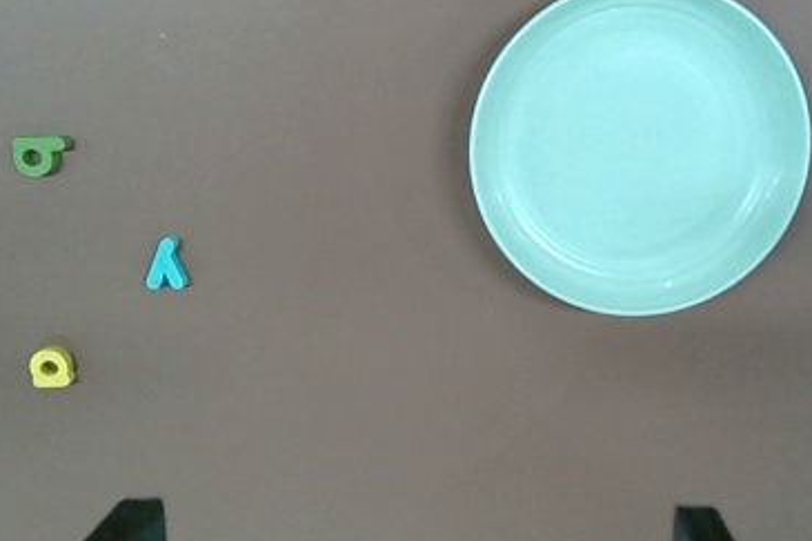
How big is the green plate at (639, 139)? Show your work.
Real size ~ 19.9 cm
Edge pixels: (517, 268), (761, 24)
Size in the image = sqrt((761 - 517)**2 + (268 - 24)**2) = 345 px
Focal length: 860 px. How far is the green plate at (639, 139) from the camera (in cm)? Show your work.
Depth = focal length * real size / size in the image = 860 * 19.9 / 345 = 49.6 cm
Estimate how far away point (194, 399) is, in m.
0.562
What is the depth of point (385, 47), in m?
0.514
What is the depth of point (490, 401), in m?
0.562
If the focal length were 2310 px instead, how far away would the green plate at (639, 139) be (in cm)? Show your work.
Depth = focal length * real size / size in the image = 2310 * 19.9 / 345 = 133.2 cm
